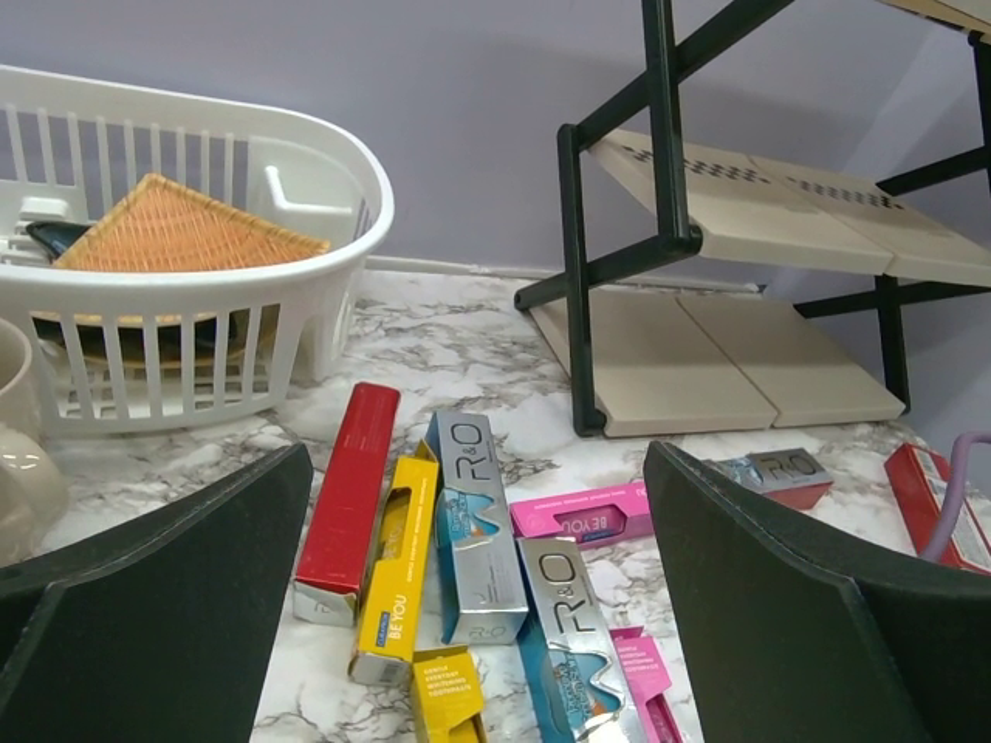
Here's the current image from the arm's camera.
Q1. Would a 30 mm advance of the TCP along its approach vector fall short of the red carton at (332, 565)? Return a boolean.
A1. true

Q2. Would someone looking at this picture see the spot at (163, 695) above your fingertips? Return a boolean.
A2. false

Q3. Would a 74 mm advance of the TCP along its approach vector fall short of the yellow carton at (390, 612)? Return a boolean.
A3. false

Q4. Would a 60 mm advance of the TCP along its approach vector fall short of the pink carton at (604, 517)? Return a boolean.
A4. true

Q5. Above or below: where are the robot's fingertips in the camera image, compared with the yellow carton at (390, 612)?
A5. above

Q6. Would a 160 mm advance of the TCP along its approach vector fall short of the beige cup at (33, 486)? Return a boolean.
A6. false

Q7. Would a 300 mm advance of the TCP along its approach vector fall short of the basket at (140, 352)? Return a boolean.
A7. false

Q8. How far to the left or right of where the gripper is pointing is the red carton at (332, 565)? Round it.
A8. left: 4 in

